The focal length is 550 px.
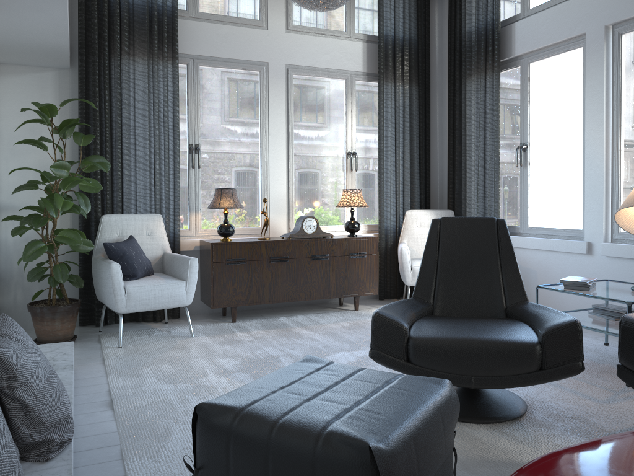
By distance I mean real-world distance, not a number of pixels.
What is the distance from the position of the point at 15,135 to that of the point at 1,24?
42.7 inches

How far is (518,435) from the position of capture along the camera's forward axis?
6.89ft

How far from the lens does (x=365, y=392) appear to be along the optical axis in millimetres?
1518

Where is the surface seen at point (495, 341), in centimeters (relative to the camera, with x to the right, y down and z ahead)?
(69, 49, 214)

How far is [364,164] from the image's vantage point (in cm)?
507

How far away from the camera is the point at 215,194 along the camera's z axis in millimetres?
4122

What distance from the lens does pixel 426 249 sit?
110 inches

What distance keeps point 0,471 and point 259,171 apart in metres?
3.61

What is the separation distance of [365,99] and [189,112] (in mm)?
1631

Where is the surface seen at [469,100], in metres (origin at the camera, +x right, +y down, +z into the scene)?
(1.36, -1.03, 4.88)

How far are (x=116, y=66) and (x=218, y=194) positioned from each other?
1199mm

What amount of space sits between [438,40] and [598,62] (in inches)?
73.1

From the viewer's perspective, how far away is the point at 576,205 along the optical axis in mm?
4039

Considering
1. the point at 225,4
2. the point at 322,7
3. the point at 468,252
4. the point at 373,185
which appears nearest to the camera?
the point at 468,252

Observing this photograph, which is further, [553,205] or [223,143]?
[223,143]

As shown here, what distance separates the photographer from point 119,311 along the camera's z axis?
3.43 metres

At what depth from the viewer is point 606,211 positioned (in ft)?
12.4

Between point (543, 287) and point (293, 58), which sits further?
point (293, 58)

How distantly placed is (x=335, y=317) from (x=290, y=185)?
1.21m

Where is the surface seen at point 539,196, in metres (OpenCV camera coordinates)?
(1.77, -0.15, 4.36)

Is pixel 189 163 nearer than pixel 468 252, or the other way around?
pixel 468 252

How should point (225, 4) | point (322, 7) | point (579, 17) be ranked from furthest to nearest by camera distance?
point (225, 4) → point (579, 17) → point (322, 7)

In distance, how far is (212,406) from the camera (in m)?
1.43
